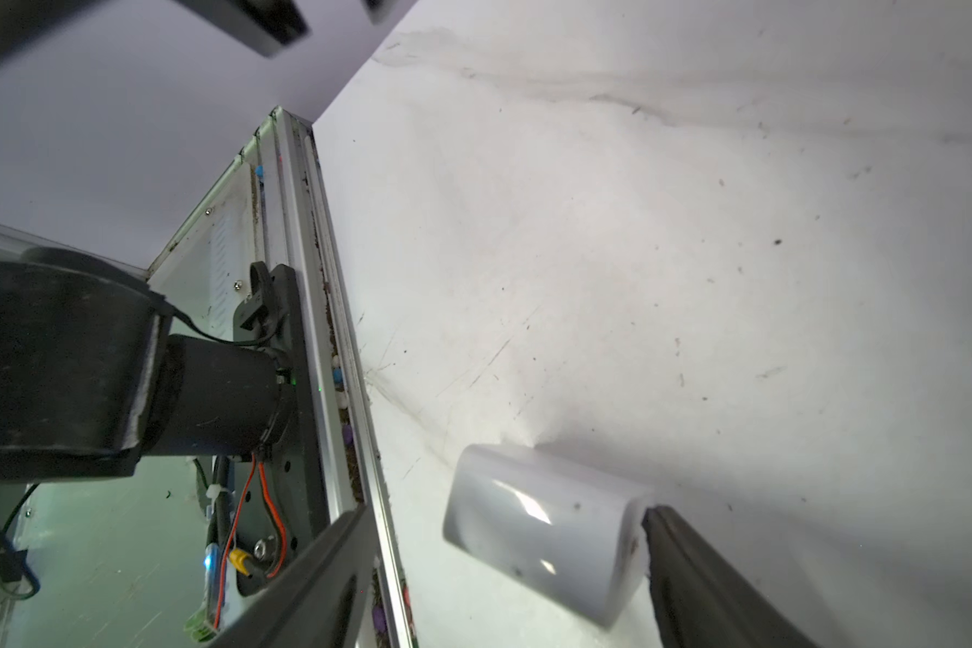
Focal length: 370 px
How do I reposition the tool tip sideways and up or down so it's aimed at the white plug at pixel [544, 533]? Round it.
Right 1cm, then down 0cm.

